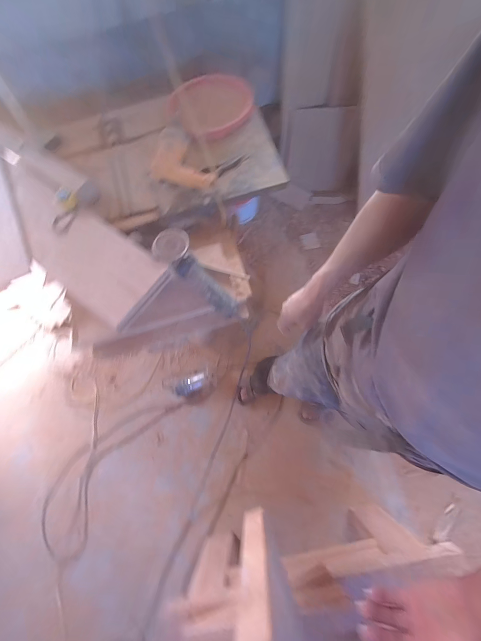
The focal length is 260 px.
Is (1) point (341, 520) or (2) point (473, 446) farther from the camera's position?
(1) point (341, 520)

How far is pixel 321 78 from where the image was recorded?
123.3 cm

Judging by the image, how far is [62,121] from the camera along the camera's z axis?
0.899m

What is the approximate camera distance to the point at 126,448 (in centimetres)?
122.6

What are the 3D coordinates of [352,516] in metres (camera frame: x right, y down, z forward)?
(0.489, 0.851, 1.113)

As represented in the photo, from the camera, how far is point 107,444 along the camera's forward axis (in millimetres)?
1285

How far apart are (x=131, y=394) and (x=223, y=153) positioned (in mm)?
1164

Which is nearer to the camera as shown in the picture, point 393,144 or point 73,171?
point 393,144

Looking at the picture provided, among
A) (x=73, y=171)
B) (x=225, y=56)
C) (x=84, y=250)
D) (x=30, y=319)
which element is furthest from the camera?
(x=30, y=319)

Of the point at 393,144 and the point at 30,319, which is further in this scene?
the point at 30,319

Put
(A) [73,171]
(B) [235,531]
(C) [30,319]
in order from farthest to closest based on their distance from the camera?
(C) [30,319]
(B) [235,531]
(A) [73,171]

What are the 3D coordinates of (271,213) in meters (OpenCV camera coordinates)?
(0.195, -0.679, 1.618)

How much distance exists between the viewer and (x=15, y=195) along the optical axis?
0.737 meters

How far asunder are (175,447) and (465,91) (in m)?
1.367

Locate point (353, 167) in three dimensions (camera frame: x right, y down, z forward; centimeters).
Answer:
(64.4, -87.3, 146.1)

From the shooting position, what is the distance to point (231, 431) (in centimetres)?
125.3

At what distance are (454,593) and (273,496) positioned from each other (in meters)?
1.019

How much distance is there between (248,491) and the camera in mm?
1150

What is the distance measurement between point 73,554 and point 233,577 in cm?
82.6

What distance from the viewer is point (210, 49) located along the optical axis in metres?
1.007

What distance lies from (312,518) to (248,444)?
41.3cm

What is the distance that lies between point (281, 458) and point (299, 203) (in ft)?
4.817

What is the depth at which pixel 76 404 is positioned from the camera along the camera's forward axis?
131.9cm
